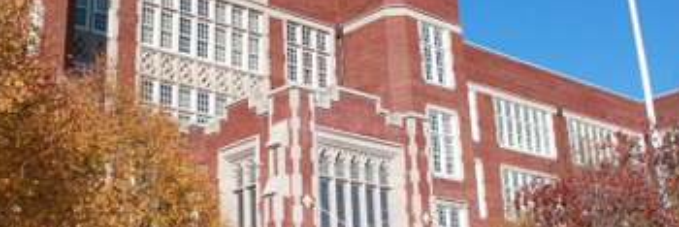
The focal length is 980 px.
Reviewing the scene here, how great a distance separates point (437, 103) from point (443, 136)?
1.28 m

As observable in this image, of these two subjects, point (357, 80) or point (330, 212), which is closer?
point (330, 212)

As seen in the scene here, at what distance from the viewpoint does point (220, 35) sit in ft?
119

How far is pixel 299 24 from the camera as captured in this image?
129 feet

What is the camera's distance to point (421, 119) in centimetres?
3104

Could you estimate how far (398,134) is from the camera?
30.2m

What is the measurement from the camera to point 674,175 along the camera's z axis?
20.3 metres

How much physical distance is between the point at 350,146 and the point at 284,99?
2.42 m

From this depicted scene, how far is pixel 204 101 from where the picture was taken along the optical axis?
34.8 metres

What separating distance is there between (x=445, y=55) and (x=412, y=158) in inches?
403

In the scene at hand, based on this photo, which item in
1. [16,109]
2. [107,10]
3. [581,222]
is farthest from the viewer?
[107,10]

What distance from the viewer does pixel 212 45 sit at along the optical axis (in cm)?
3573

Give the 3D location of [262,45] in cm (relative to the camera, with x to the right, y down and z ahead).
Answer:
(-295, -261, 3765)

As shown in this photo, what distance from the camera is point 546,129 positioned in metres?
47.2

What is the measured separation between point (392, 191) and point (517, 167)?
52.0 feet

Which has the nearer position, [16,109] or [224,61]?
[16,109]

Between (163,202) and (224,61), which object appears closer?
(163,202)

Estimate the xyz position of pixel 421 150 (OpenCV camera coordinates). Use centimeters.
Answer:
(254, 114, 3050)

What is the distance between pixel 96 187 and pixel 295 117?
28.4 ft

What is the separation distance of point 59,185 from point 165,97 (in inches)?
751

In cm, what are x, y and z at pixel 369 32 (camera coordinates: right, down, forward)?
(118, -322, 3888)

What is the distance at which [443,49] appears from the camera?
39.4 m

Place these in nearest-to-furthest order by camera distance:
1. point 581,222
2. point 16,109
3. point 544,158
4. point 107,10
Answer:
point 16,109
point 581,222
point 107,10
point 544,158
